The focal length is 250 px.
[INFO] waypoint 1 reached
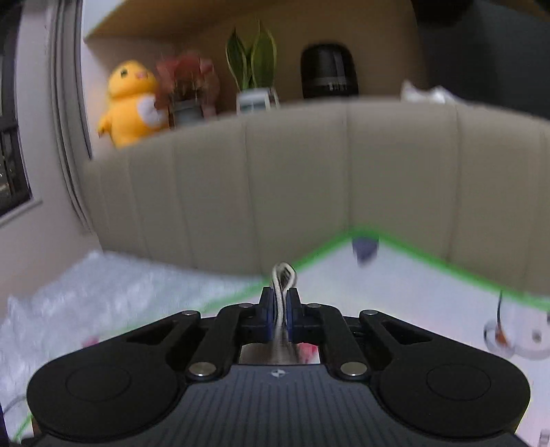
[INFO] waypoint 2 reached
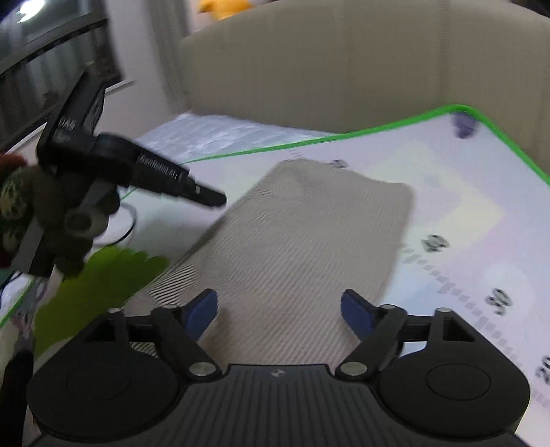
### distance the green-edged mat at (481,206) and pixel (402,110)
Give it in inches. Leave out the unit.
8.7

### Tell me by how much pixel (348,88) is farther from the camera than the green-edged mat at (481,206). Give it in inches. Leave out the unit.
7.9

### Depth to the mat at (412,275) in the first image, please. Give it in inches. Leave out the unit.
12.8

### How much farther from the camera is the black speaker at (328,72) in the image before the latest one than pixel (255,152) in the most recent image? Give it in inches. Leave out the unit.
9.0

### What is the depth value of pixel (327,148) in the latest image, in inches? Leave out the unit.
13.8

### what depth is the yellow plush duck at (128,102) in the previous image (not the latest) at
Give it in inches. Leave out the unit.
26.9

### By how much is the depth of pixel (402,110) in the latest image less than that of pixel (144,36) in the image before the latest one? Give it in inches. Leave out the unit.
16.5

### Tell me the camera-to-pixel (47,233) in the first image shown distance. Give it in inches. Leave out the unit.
40.2

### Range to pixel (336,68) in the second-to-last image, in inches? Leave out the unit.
24.0

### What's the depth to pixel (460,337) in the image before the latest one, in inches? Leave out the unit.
8.9

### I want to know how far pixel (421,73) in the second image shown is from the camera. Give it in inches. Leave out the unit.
11.1

